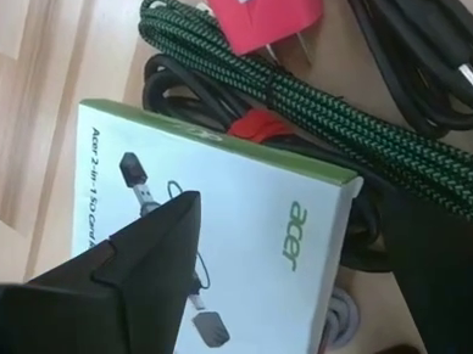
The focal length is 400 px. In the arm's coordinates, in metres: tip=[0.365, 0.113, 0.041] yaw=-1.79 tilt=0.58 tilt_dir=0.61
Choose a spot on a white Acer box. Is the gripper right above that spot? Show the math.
White Acer box: at (278, 195)
Going straight down, the gripper lands at: (294, 203)
Error right in the image ≈ -0.006 m
Error up in the image ≈ 0.003 m
Image right, in the arm's axes = (cos(yaw), sin(yaw)) = (cos(-1.79), sin(-1.79)) = (-0.217, -0.976)
Image up, in the arm's axes = (-sin(yaw), cos(yaw)) = (0.976, -0.217)
Move = error right * image right + error up * image up = -0.006 * (-0.217, -0.976) + 0.003 * (0.976, -0.217) = (0.004, 0.005) m
New position = tip + move = (0.365, 0.113) + (0.004, 0.005) = (0.369, 0.118) m
Length of the move = sqrt(0.004^2 + 0.005^2) = 0.006 m
Lined up (within 0.02 m)? 0.006 < 0.02, so yes
